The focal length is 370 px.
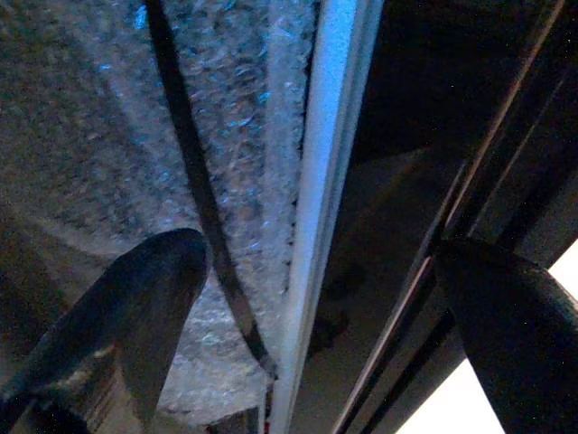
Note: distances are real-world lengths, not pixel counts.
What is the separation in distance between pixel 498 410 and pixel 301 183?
6.9 centimetres

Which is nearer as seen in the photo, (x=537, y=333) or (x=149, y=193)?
(x=537, y=333)

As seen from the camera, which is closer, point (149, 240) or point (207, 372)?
point (149, 240)

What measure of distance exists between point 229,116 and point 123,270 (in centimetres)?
4.4

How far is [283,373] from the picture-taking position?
17.3 centimetres

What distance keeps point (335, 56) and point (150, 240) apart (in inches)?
2.28

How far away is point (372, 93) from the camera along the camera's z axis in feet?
0.249

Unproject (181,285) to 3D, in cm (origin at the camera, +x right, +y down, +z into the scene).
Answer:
(-2.4, 1.6, 8.1)

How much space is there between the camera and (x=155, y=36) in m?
0.072

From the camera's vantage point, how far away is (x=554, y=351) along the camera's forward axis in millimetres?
61

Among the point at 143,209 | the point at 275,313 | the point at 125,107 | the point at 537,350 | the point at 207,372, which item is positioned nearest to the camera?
the point at 537,350

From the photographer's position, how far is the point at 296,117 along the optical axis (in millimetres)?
91

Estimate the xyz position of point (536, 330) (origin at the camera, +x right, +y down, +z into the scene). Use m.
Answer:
(0.044, 0.021, 0.065)

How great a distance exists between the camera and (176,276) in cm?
7.9

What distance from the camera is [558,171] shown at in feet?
0.254

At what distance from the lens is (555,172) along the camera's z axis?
78 millimetres

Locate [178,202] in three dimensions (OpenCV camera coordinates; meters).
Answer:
(-0.031, -0.003, 0.103)

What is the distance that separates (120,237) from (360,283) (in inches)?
3.05

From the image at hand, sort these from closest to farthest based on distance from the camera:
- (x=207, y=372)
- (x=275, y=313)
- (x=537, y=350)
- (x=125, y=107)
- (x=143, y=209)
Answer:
(x=537, y=350), (x=125, y=107), (x=143, y=209), (x=275, y=313), (x=207, y=372)

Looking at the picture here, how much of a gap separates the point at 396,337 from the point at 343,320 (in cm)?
2.0

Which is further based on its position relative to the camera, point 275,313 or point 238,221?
point 275,313

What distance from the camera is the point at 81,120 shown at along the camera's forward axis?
92 mm
